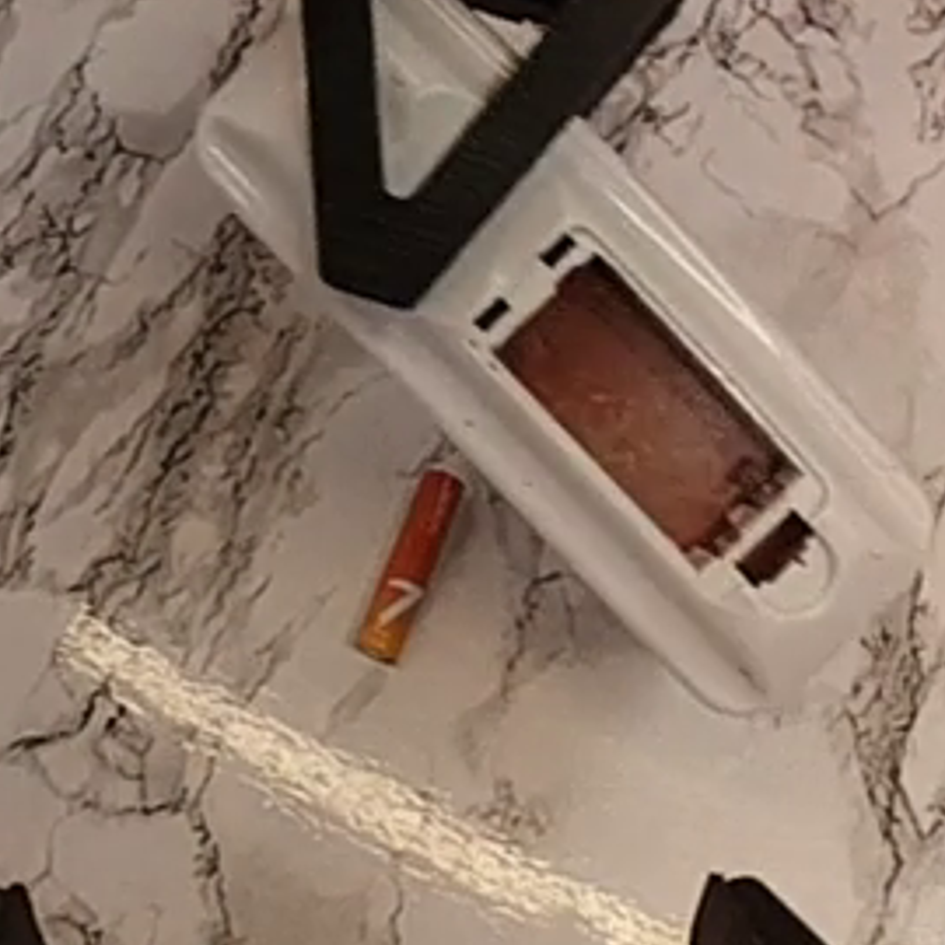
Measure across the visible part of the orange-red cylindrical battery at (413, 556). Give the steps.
Actual size: about 4.4 cm
Opposite edges: (374, 655), (449, 470)
Size in pixels = sqrt((449 - 374)^2 + (655 - 470)^2) = 200 px
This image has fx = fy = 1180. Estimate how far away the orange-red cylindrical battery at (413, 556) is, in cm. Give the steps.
Depth = focal length * actual size / size in pixels = 1180 * 4.4 / 200 = 26.0 cm
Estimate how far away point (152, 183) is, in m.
0.326
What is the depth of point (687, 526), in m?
0.168
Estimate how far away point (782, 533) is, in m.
0.166
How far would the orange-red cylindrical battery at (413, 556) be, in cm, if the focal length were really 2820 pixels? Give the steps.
Depth = focal length * actual size / size in pixels = 2820 * 4.4 / 200 = 62.0 cm
